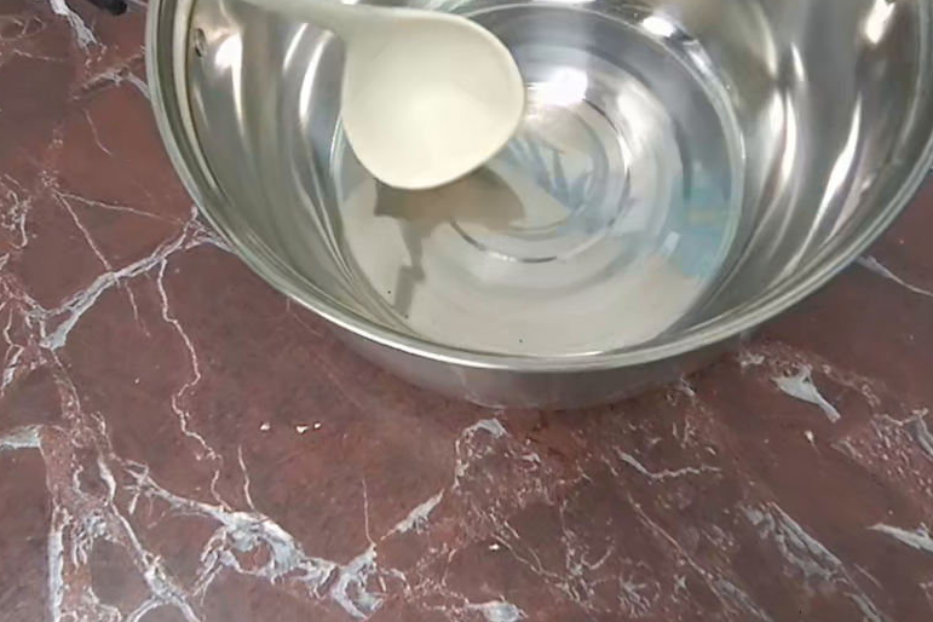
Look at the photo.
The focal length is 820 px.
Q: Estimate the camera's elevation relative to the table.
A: ~32.1 cm
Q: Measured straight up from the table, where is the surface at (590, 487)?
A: ~0.0 cm
